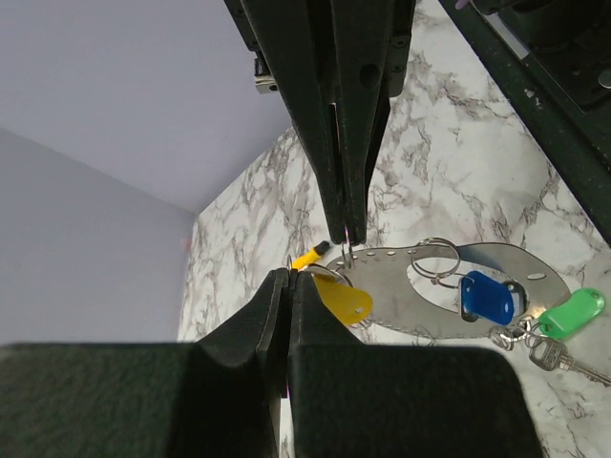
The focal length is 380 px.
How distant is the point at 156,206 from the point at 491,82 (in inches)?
30.17

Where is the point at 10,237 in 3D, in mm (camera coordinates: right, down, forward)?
(-523, 6, 648)

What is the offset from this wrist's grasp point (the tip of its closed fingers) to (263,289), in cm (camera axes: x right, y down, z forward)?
(-0.8, -0.1, -2.8)

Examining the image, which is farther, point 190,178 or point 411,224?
point 190,178

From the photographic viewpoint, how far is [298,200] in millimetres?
624

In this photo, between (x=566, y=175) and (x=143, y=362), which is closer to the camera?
(x=143, y=362)

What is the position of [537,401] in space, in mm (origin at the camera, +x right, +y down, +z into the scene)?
(169, 124, 274)

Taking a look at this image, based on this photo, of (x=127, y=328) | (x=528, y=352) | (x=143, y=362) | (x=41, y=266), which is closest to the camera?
(x=143, y=362)

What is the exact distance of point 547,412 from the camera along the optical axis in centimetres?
26.7

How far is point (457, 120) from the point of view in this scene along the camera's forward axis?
1.428ft

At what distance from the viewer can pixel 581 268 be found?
0.286m

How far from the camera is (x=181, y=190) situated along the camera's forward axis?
918mm

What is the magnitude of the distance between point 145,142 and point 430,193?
63.2 cm

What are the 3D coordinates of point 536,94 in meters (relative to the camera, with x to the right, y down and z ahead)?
(0.231, -0.141, 0.376)

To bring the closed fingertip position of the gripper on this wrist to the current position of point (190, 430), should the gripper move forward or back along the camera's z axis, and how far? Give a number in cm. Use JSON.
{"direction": "back", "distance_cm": 11.3}

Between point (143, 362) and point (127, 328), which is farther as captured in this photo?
point (127, 328)

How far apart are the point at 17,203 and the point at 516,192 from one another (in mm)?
807

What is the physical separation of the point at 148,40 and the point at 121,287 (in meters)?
0.467

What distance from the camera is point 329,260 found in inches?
19.89

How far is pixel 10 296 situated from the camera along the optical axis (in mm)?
608

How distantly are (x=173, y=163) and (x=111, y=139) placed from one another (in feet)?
0.435

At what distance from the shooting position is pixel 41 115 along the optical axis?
0.730 m

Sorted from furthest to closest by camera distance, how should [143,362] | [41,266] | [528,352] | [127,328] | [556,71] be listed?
1. [127,328]
2. [41,266]
3. [556,71]
4. [528,352]
5. [143,362]

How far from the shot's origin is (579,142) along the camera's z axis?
1.069ft

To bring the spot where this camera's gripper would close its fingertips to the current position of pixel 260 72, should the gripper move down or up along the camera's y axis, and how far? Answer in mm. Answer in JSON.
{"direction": "up", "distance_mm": 104}

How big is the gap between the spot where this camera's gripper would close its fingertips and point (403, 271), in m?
0.063

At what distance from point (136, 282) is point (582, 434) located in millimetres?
759
